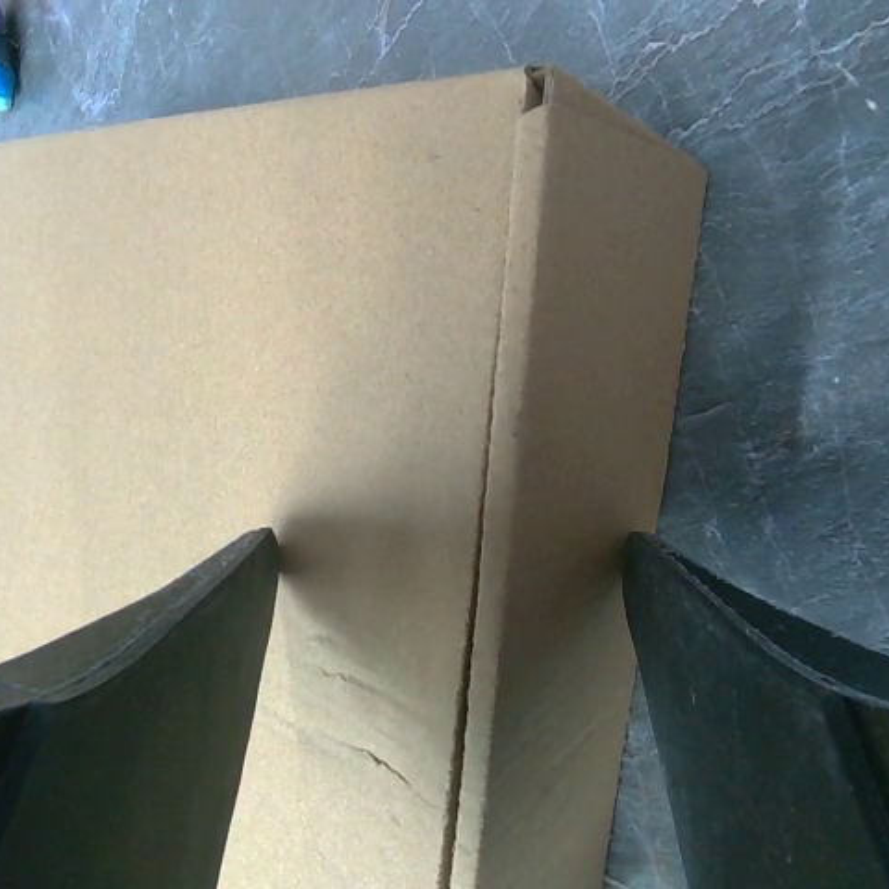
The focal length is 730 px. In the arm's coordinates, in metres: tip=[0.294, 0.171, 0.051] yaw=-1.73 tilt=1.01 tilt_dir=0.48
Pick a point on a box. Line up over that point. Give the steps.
Box: pixel (373, 323)
Spot straight below the gripper: (452, 547)
Offset right in the picture ~ 0.000 m
Offset up in the picture ~ 0.045 m
Picture right, in the arm's axes = (cos(yaw), sin(yaw)) = (cos(-1.73), sin(-1.73)) = (-0.159, -0.987)
Picture up, in the arm's axes = (-sin(yaw), cos(yaw)) = (0.987, -0.159)
Move = offset right * picture right + offset up * picture up = 0.000 * (-0.159, -0.987) + 0.045 * (0.987, -0.159) = (0.044, -0.007) m
New position = tip + move = (0.294, 0.171) + (0.044, -0.007) = (0.338, 0.164) m
Length of the move = sqrt(0.044**2 + (-0.007)**2) = 0.045 m
Lined up to begin with (within 0.02 m)? 0.045 >= 0.02, so no
